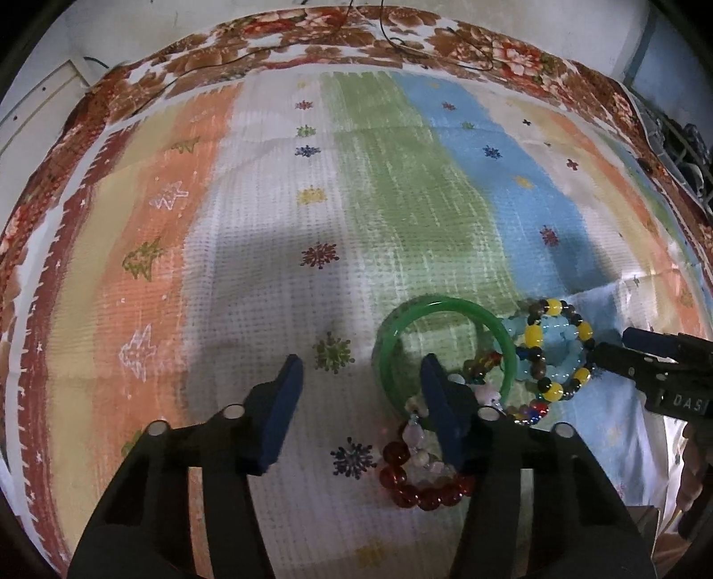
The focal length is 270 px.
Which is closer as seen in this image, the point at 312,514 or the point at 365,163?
the point at 312,514

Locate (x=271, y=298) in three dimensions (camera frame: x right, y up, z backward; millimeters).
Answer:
(-52, -3, -152)

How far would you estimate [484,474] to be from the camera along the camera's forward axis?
0.052 m

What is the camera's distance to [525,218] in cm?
19.8

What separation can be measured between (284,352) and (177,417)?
7.7 centimetres

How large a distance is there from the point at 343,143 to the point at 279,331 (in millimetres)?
181

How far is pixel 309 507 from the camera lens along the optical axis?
0.106 metres

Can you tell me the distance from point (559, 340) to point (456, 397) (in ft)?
0.414

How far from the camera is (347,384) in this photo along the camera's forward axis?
138 millimetres

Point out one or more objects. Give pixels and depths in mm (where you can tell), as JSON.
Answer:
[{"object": "green bangle", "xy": [439, 306]}, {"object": "striped cloth", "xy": [267, 250], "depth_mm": 167}, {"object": "red bead bracelet", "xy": [417, 493]}]

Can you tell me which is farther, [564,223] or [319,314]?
[564,223]

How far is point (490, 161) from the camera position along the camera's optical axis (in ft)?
0.759

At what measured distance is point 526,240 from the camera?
0.188 m

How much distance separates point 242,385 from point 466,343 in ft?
0.422

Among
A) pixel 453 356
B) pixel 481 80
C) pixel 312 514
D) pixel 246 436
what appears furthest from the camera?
pixel 481 80

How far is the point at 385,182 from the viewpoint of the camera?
0.662ft

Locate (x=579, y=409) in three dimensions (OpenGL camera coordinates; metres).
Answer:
(0.154, -0.081, -0.134)

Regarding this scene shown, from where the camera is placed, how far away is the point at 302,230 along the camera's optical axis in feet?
0.575
